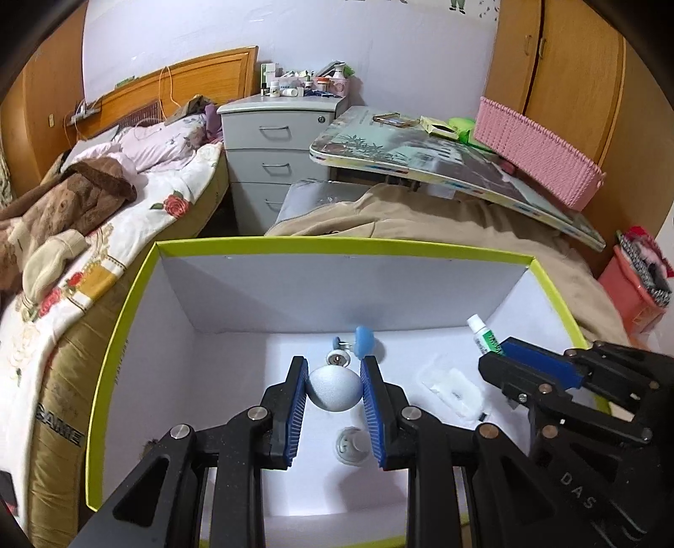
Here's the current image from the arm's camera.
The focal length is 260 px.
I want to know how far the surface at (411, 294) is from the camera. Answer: 7.0in
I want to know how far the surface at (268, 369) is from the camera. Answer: 7.2in
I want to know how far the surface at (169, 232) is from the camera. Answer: 22.5in
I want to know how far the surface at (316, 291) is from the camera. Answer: 6.6in
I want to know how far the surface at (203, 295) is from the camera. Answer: 6.3in
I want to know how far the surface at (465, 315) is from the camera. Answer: 8.3in
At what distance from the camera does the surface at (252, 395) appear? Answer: 6.6in
